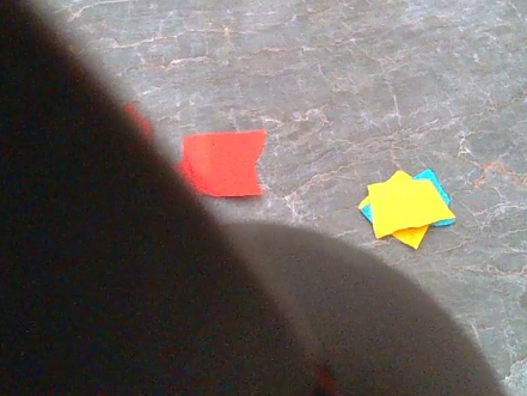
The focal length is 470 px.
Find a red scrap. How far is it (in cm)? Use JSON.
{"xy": [224, 162], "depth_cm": 37.0}
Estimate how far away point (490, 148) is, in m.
0.36
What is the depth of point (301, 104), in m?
0.40
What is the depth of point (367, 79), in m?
0.41
